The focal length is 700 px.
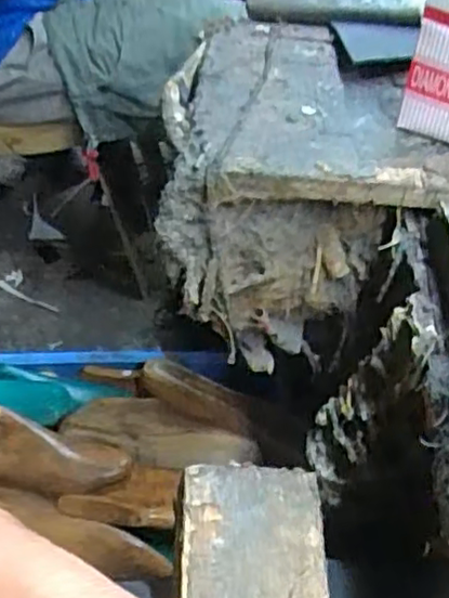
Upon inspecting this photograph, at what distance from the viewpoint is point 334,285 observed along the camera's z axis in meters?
0.54

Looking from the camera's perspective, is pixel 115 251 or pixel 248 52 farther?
pixel 115 251

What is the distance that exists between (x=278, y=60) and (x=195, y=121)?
4.57 inches

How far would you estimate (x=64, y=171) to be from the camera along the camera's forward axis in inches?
59.79

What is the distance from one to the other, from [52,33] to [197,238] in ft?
1.81

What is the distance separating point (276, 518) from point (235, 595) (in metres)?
0.06

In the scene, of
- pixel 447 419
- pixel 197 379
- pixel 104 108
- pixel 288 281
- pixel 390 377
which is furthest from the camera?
pixel 104 108

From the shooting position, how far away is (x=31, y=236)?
1422 mm

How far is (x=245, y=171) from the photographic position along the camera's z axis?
1.489 feet

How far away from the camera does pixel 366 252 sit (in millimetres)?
523

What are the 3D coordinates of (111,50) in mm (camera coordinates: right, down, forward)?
(-145, -323, 917)

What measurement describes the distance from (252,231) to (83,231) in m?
1.05

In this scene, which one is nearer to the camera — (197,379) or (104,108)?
(197,379)

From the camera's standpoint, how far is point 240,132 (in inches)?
19.09

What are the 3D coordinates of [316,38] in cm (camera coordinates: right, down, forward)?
(8.0, -22.8, 59.8)

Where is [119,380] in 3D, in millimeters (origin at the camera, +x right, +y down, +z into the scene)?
(-129, 101, 899)

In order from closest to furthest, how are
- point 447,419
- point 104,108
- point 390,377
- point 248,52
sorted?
point 447,419
point 390,377
point 248,52
point 104,108

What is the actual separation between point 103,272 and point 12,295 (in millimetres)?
168

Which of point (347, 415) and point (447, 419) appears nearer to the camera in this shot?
point (447, 419)

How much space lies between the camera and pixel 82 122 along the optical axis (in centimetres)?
97.8

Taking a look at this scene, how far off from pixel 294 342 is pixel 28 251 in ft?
3.13

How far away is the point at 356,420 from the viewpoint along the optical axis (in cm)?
48.4

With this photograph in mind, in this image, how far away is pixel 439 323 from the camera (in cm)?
41.6
